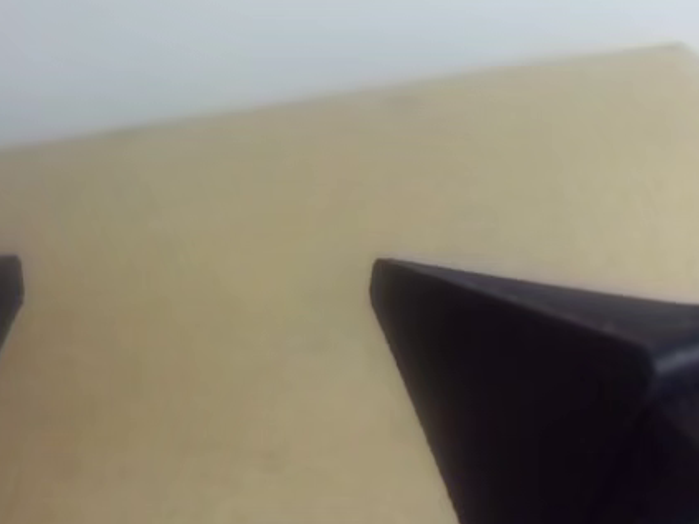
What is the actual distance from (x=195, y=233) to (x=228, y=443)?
19.0 cm

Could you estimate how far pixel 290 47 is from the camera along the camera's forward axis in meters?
0.642

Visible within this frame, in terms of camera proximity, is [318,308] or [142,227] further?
[142,227]

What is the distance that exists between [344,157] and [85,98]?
461 millimetres

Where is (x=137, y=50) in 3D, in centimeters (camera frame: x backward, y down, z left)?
(-65.4, -26.9, 26.7)

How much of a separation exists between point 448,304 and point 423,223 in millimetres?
272

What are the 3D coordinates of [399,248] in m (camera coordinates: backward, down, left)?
(-0.343, -0.007, -0.030)

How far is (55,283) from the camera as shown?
369mm

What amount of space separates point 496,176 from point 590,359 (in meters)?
0.337

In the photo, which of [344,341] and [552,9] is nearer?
[344,341]

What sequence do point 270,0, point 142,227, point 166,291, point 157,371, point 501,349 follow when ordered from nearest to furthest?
point 501,349 → point 157,371 → point 166,291 → point 142,227 → point 270,0

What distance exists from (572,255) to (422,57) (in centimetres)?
41.3

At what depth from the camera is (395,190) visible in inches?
15.49

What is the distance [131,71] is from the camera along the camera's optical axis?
67.3 centimetres

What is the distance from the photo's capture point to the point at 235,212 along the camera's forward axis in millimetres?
409

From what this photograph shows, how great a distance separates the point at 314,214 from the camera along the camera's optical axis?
1.278 feet

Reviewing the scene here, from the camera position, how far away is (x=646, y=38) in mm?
607

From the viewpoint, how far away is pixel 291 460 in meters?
0.235

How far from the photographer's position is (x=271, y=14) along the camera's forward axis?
2.026ft

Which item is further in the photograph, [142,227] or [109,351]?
[142,227]

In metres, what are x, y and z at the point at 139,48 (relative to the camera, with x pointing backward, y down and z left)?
(-0.651, -0.270, 0.264)

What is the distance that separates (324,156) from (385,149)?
0.051 m

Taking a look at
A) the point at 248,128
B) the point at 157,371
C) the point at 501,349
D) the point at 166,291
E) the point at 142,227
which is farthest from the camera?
the point at 248,128
